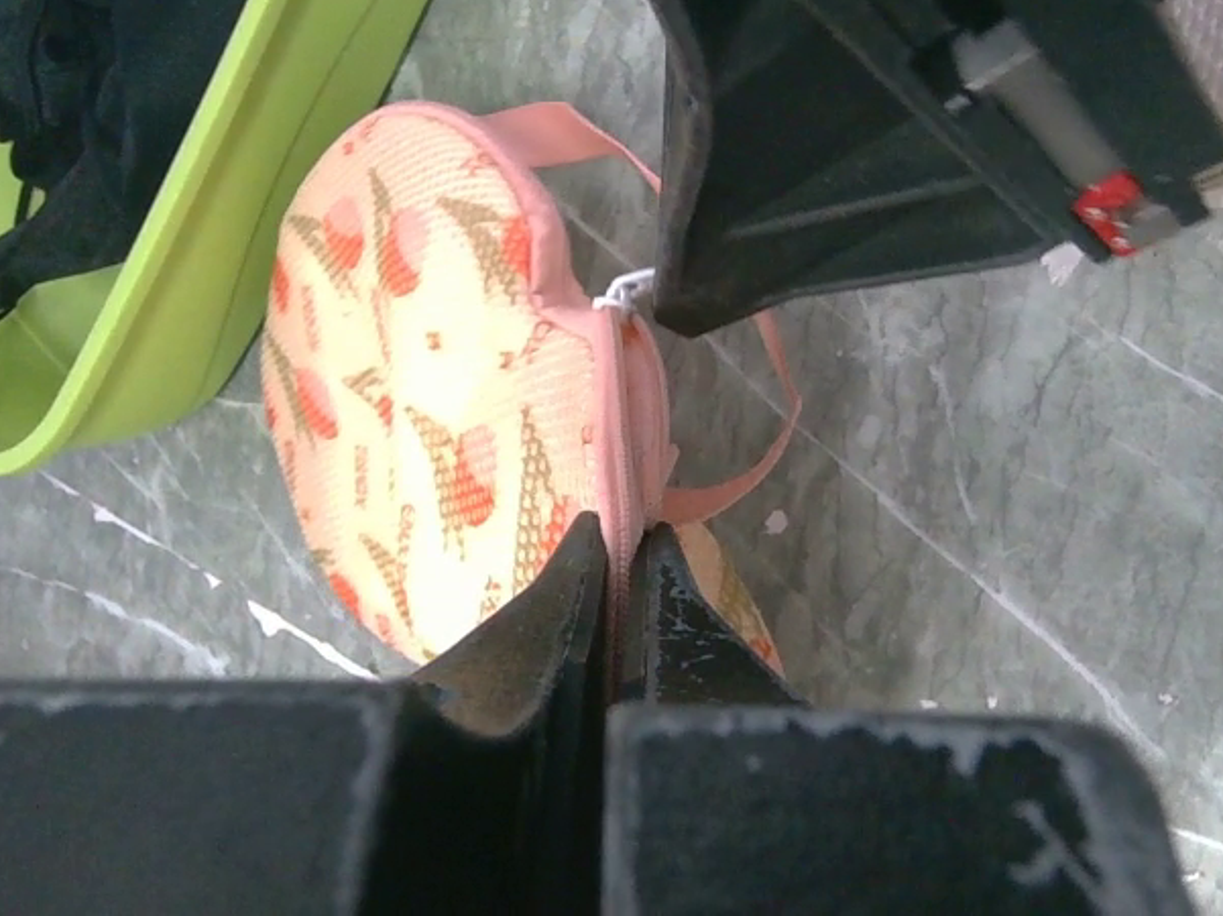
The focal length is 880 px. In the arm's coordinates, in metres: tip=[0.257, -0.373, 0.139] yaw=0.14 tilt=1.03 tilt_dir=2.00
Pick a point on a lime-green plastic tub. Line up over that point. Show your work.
Lime-green plastic tub: pixel (117, 347)
Going straight down, the gripper lands at: (838, 520)
Error right in the image ≈ -0.230 m
Error up in the image ≈ 0.057 m
Image right, in the arm's axes = (cos(yaw), sin(yaw)) = (cos(0.14), sin(0.14)) = (0.990, 0.140)
Image up, in the arm's axes = (-sin(yaw), cos(yaw)) = (-0.140, 0.990)
Move = error right × image right + error up × image up = -0.230 × (0.990, 0.140) + 0.057 × (-0.140, 0.990) = (-0.236, 0.024) m
Goal = tip + move = (0.257, -0.373) + (-0.236, 0.024) = (0.021, -0.349) m
Length of the move = √((-0.236)² + 0.024²) = 0.237 m
Lined up before the move (within 0.02 m)? 0.237 ≥ 0.02, so no
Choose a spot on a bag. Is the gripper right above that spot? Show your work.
Bag: pixel (464, 381)
Going straight down, the gripper lands at: (838, 520)
Error right in the image ≈ -0.062 m
Error up in the image ≈ 0.033 m
Image right, in the arm's axes = (cos(yaw), sin(yaw)) = (cos(0.14), sin(0.14)) = (0.990, 0.140)
Image up, in the arm's axes = (-sin(yaw), cos(yaw)) = (-0.140, 0.990)
Move = error right × image right + error up × image up = -0.062 × (0.990, 0.140) + 0.033 × (-0.140, 0.990) = (-0.066, 0.024) m
Goal = tip + move = (0.257, -0.373) + (-0.066, 0.024) = (0.191, -0.349) m
Length of the move = √((-0.066)² + 0.024²) = 0.070 m
Lined up (within 0.02 m)? 0.070 ≥ 0.02, so no
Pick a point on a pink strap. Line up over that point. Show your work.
Pink strap: pixel (542, 131)
Going straight down, the gripper lands at: (838, 520)
Error right in the image ≈ -0.099 m
Error up in the image ≈ 0.132 m
Image right, in the arm's axes = (cos(yaw), sin(yaw)) = (cos(0.14), sin(0.14)) = (0.990, 0.140)
Image up, in the arm's axes = (-sin(yaw), cos(yaw)) = (-0.140, 0.990)
Move = error right × image right + error up × image up = -0.099 × (0.990, 0.140) + 0.132 × (-0.140, 0.990) = (-0.116, 0.117) m
Goal = tip + move = (0.257, -0.373) + (-0.116, 0.117) = (0.141, -0.256) m
Length of the move = √((-0.116)² + 0.117²) = 0.165 m
Lined up before the move (within 0.02 m)? 0.165 ≥ 0.02, so no
